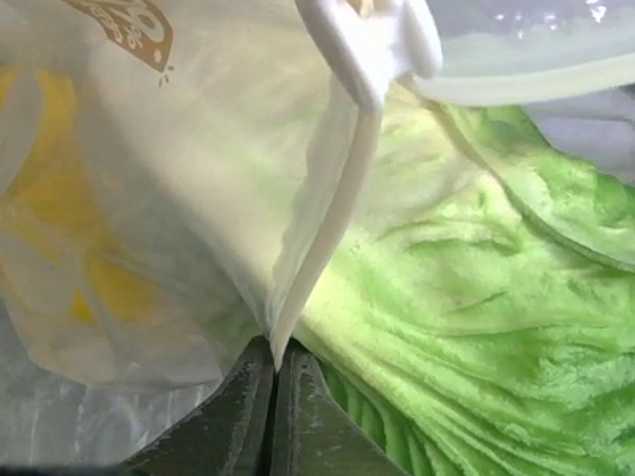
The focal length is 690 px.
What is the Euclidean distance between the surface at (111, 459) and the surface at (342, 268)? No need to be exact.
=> 9 inches.
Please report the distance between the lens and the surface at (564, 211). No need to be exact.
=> 6 inches.
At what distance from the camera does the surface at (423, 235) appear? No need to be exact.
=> 5 inches.
